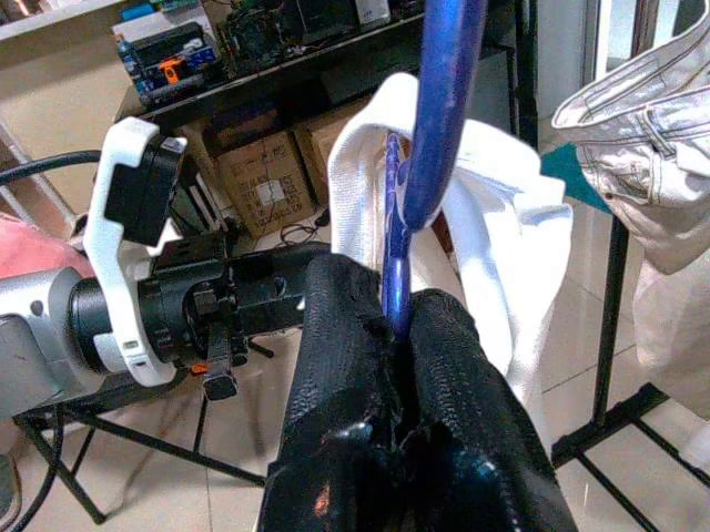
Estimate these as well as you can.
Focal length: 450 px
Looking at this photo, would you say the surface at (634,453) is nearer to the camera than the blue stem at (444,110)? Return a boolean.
False
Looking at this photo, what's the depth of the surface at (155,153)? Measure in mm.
174 mm
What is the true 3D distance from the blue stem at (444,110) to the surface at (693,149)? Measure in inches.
14 in
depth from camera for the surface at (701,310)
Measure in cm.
39 cm
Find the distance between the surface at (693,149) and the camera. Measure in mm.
328 mm
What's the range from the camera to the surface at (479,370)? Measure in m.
0.07 m
